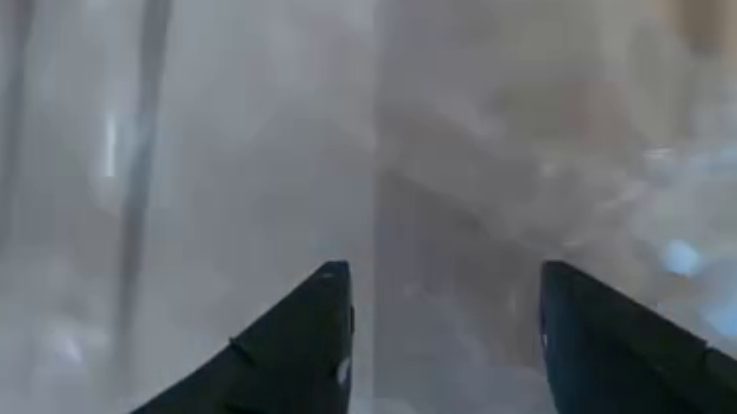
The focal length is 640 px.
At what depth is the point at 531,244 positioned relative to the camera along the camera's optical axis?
13.0 cm

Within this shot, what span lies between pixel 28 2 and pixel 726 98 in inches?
5.95

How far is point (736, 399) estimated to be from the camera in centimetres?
6.1

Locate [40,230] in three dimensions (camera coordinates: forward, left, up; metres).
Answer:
(0.147, 0.073, -0.005)

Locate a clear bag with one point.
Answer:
(565, 64)

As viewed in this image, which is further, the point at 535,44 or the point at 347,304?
the point at 535,44

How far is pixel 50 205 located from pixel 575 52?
118mm

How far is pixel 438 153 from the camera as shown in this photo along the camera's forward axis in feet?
0.433

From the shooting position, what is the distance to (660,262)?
12.6 centimetres

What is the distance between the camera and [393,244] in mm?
134

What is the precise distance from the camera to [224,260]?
14.0 centimetres

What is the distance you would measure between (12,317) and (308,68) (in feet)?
0.286

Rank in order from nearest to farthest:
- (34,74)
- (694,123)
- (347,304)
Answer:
(347,304), (694,123), (34,74)

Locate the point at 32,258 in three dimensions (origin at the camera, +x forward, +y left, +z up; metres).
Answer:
(0.147, 0.075, -0.011)

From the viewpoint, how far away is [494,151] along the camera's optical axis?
0.130 m

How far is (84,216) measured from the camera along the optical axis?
0.476ft

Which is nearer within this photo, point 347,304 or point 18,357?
point 347,304

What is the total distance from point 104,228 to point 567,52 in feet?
0.349
